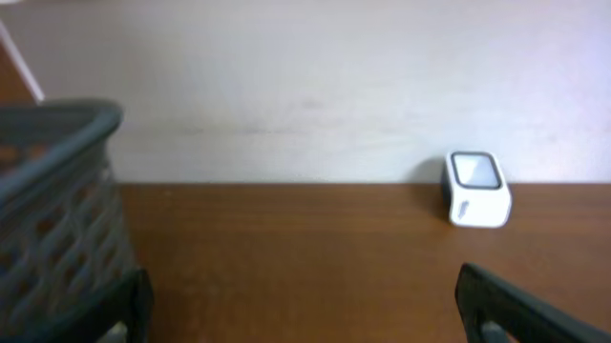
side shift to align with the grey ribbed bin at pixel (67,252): 16.9 centimetres to the left
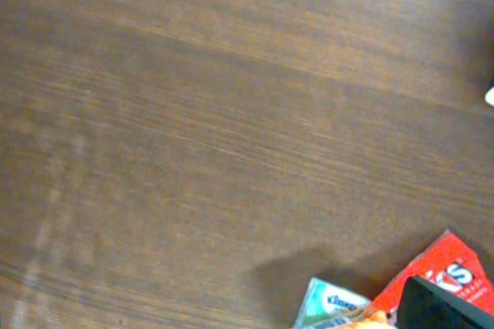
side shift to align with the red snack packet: 22.1 centimetres to the right
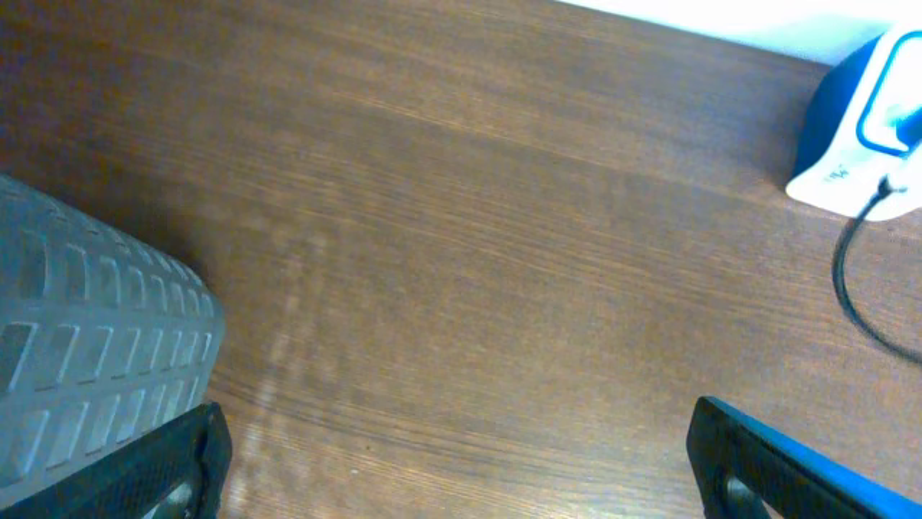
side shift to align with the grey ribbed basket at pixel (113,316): 16.9 centimetres to the left
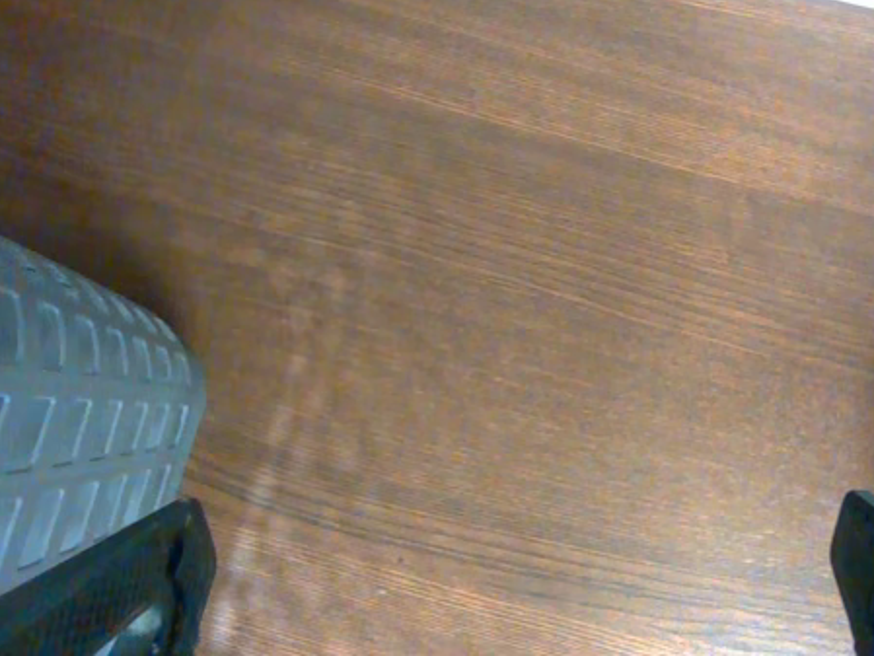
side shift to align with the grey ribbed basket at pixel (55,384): 16.8 centimetres to the left
